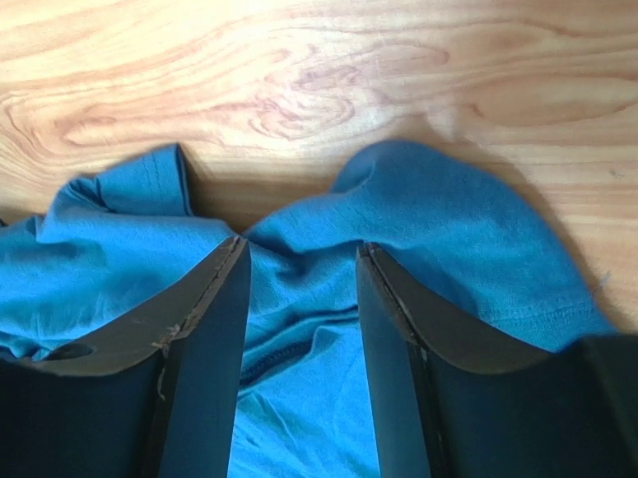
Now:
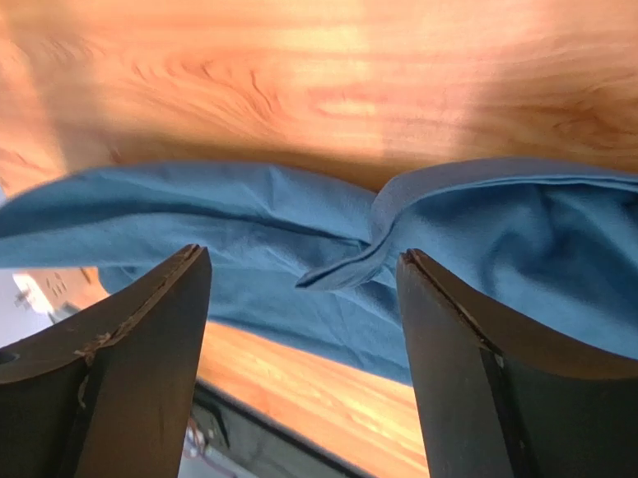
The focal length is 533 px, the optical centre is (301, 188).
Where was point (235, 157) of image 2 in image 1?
[26, 204]
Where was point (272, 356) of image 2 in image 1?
hidden
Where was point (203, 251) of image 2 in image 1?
on the gripper
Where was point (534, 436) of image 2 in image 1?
on the gripper
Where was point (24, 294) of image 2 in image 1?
out of view
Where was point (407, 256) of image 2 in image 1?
on the gripper
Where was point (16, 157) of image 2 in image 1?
out of view
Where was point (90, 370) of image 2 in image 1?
on the gripper
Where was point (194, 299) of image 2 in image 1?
on the gripper
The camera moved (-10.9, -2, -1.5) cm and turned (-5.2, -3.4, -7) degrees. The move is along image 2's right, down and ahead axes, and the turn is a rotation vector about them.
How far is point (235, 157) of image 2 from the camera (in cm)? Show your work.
Match in image 1: (26, 204)
Lens distortion: small
Corrected for the turn = (26, 204) rotated by (5.2, 3.4, 7) degrees = (67, 125)
Parallax in x = 67 - 235 = -168 px
Pixels from centre = 67 - 301 = -234 px
Depth = (focal length * move right - pixels from centre * move ahead) / parallax = (533 * (-10.9) - (-234) * (-1.5)) / (-168) = (-5809.7 - 351) / (-168) = -6160.7 / (-168) = 36.7 cm
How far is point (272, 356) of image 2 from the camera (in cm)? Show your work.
Match in image 1: hidden, so can't triangulate
Depth: about 47.7 cm
